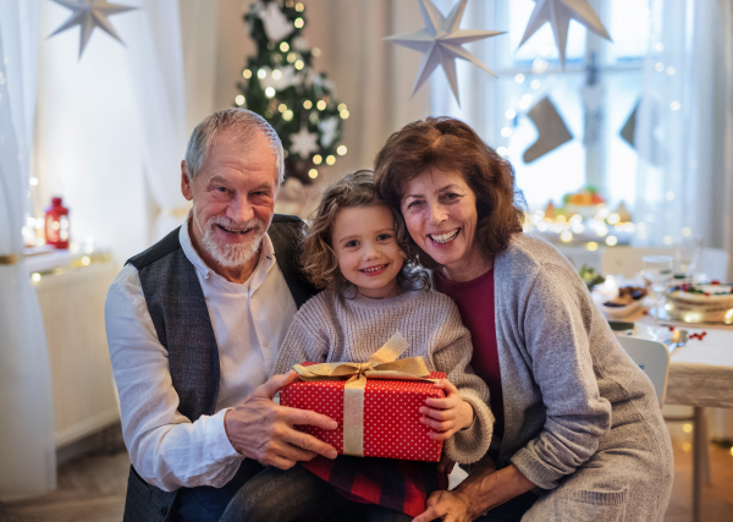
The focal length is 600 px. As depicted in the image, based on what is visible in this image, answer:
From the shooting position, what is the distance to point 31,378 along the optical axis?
258 centimetres

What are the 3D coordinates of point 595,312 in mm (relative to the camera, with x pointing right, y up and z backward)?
(540, -121, -1422)

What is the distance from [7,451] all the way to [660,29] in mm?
4394

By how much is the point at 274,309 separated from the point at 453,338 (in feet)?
1.69

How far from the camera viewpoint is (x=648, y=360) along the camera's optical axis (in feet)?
5.61

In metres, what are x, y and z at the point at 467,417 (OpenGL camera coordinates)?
(0.21, -0.33, -1.28)

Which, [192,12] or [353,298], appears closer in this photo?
[353,298]

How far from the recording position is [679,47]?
3904 mm

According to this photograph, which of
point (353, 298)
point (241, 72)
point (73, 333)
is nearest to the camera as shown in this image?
point (353, 298)

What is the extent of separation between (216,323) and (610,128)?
372 centimetres

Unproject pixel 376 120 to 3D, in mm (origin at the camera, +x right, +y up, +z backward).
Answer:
(78, 1051, -4512)

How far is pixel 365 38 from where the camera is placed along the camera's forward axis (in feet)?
14.8

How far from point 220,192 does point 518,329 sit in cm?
80

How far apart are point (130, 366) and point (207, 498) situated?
0.38 metres

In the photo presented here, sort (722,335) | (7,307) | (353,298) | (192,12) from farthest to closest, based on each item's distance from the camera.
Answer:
(192,12), (7,307), (722,335), (353,298)

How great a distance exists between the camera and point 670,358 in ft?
5.84

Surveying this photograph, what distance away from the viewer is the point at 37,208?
3520 millimetres

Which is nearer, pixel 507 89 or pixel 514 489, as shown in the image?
pixel 514 489

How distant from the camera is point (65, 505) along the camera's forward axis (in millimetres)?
2699

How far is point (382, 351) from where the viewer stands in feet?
4.49

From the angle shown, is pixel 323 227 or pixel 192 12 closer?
pixel 323 227

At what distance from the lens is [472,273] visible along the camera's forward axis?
4.92ft

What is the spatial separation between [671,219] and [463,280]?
3102 millimetres
